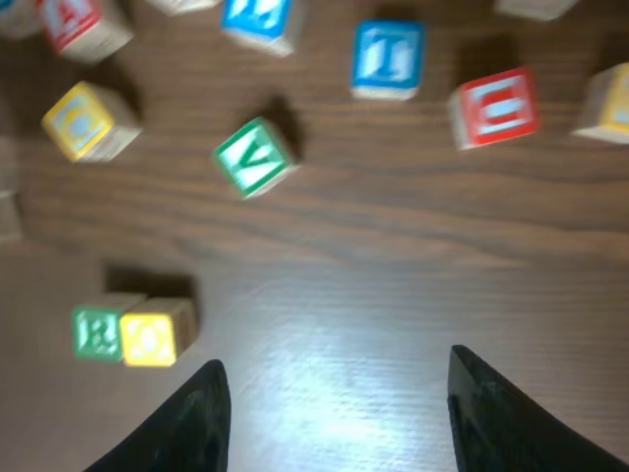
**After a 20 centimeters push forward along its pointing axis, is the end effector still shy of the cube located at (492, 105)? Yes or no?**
No.

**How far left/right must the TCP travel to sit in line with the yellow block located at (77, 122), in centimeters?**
Left by 13.4 centimeters.

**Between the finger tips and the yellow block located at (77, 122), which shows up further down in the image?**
The finger tips.

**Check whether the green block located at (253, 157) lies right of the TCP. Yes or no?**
No.

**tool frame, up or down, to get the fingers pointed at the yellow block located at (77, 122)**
Up.

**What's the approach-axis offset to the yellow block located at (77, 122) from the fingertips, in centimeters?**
Around 15.8 centimeters.

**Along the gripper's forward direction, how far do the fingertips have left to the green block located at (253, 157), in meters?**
Around 0.141 meters.

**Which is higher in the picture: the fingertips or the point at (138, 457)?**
The fingertips.

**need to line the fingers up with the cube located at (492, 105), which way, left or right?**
Right.

